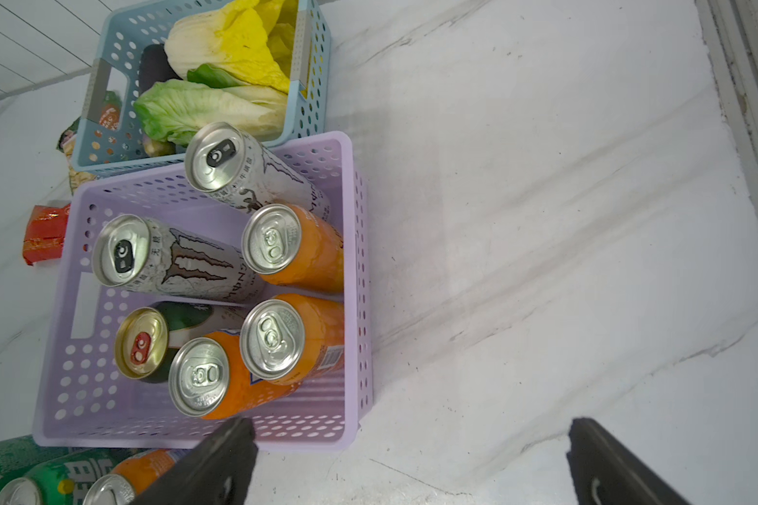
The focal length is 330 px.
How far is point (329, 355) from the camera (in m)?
0.262
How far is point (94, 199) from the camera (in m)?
0.379
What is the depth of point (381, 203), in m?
0.369
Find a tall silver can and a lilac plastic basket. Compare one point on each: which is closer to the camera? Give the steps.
Tall silver can: pixel (234, 170), depth ≈ 24.5 cm
Lilac plastic basket: pixel (95, 408), depth ≈ 35.7 cm
Compare the depths: 24.5 < 35.7
Closer: tall silver can
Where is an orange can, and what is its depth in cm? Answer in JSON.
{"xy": [292, 246], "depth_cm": 25.4}
